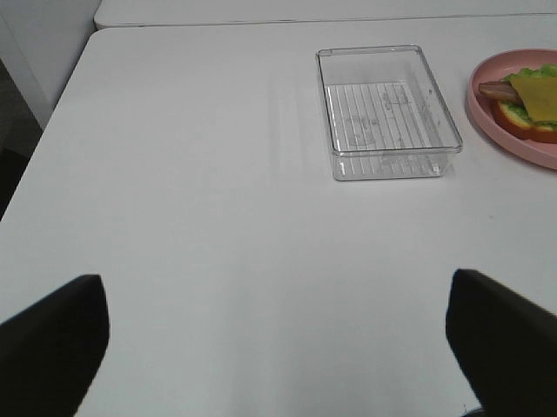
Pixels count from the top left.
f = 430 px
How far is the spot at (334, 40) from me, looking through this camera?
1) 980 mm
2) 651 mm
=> 2) 651 mm
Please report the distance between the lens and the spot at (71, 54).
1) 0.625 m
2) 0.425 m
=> 1) 0.625 m
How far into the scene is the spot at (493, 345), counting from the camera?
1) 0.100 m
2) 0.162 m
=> 1) 0.100 m
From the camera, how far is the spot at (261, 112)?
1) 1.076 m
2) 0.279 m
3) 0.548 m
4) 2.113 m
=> 3) 0.548 m
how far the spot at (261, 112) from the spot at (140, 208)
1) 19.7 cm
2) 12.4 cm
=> 1) 19.7 cm
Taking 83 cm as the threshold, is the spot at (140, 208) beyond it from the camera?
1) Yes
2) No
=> 2) No
